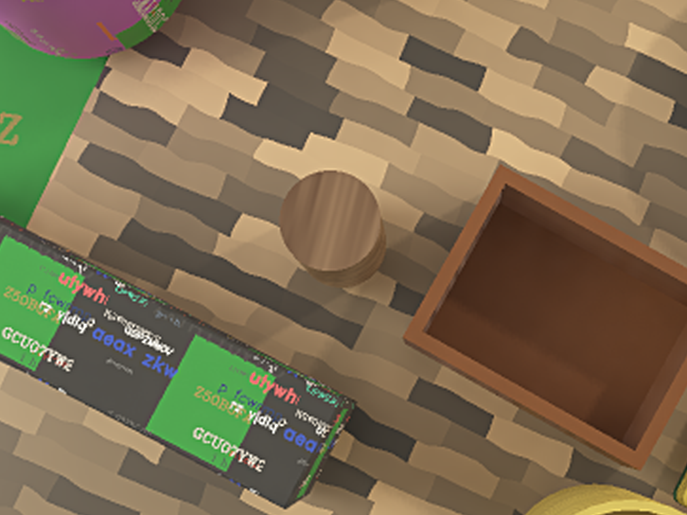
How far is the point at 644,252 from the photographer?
47.7cm

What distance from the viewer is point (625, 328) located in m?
0.518

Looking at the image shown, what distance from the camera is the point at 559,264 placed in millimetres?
522

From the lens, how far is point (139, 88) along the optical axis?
54.2cm

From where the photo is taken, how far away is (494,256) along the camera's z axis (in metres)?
0.524
